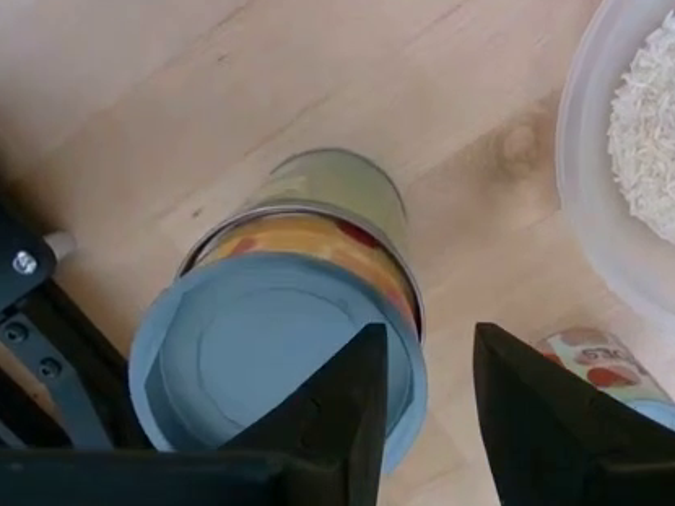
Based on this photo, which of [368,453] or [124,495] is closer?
[124,495]

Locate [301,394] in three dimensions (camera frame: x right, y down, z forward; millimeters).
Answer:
(-5, 20, 74)

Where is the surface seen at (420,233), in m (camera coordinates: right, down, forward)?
(0.036, -0.009, 0.227)

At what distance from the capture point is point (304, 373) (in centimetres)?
12.6

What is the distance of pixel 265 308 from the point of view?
12.2 centimetres

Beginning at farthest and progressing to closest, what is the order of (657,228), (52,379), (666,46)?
(52,379) → (657,228) → (666,46)

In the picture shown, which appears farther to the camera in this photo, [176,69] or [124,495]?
[176,69]

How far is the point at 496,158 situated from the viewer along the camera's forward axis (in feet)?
0.700

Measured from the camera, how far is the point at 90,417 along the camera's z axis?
0.759 ft

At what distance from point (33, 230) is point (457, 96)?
0.178 m

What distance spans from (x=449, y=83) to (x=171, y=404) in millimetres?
153

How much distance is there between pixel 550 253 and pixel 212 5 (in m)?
0.171

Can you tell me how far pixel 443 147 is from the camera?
21.4 cm

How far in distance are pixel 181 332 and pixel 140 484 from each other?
9.1cm

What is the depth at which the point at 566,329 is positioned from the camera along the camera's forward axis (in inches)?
9.40

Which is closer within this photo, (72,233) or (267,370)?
(267,370)

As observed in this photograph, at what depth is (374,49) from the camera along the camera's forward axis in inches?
7.98

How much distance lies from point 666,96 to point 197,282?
18.8 cm

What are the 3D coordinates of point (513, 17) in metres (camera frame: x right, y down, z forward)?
(0.067, -0.090, 0.194)

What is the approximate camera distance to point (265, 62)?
208 millimetres

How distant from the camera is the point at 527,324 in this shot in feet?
0.785

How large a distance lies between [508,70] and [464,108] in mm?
22

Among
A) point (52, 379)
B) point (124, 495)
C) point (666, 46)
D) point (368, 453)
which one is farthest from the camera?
point (52, 379)
